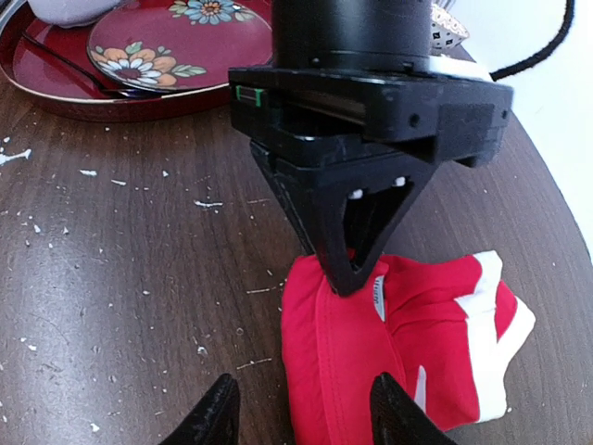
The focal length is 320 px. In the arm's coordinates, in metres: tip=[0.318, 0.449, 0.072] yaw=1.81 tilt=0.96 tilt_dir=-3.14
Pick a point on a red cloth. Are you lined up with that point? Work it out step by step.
Red cloth: pixel (451, 329)
Spot straight below the gripper: (268, 387)
Error right in the image ≈ 0.086 m
Error up in the image ≈ 0.023 m
Image right, in the arm's axes = (cos(yaw), sin(yaw)) = (cos(1.81), sin(1.81)) = (-0.237, 0.972)
Image up, in the arm's axes = (-sin(yaw), cos(yaw)) = (-0.972, -0.237)
Move = error right × image right + error up × image up = 0.086 × (-0.237, 0.972) + 0.023 × (-0.972, -0.237) = (-0.043, 0.078) m
Target = tip + move = (0.318, 0.449) + (-0.043, 0.078) = (0.275, 0.527) m
Distance to move = √((-0.043)² + 0.078²) = 0.089 m
Lined up (within 0.02 m)? 0.089 ≥ 0.02, so no
